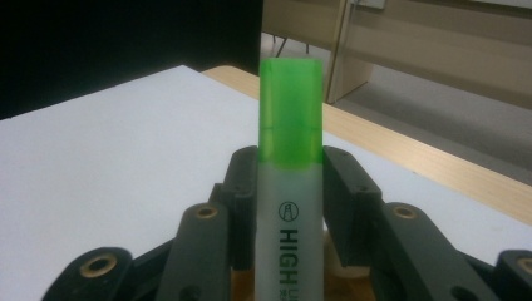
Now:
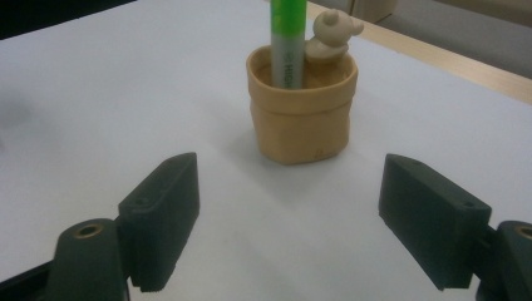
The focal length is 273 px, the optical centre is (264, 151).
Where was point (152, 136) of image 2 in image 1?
out of view
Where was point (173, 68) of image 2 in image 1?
[119, 203]
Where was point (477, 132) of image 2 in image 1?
out of view
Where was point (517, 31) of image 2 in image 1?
[481, 100]
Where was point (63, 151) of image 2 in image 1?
out of view
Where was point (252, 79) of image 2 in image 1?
out of view
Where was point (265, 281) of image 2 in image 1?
out of view
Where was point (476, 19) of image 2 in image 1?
[444, 87]
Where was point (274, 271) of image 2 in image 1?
out of view
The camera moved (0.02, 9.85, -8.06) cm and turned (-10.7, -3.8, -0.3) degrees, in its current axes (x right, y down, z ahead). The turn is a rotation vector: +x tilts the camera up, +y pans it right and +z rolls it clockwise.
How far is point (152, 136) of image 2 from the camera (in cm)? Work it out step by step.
Match in image 1: out of view, so can't triangulate
Depth by eye ≈ 25.2 cm
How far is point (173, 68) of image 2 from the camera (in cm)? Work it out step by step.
Match in image 1: (119, 203)
Lens distortion: small
Corrected for the turn = (119, 203) rotated by (10.7, 3.8, 0.3) degrees = (144, 150)
Disparity in y = 150 - 68 = 82 px
Pixels from centre = 150 - 151 = -1 px
Depth = (focal length · move down - pixels from centre · move ahead) / disparity = (273 · 9.85 - (-1) · (-8.06)) / 82 = (2689.05 - 8.06) / 82 = 2680.99 / 82 = 32.7 cm
